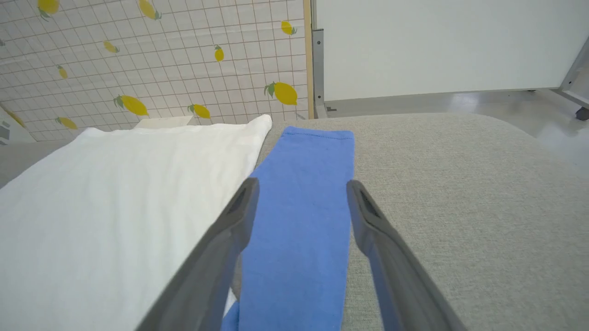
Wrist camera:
(1) Which one is closer up, the spot at pixel (x=99, y=38) or the spot at pixel (x=435, y=174)?
Solution: the spot at pixel (x=435, y=174)
(2) Distance of the spot at pixel (x=399, y=156) from camera < 0.1m?
Solution: no
(3) If I'm looking through this camera, how far away is the spot at pixel (x=125, y=121)? A rough figure will do.
Solution: ~0.91m
(4) The spot at pixel (x=297, y=54) is how far from the camera? A rough figure will do.
Solution: ~0.74m
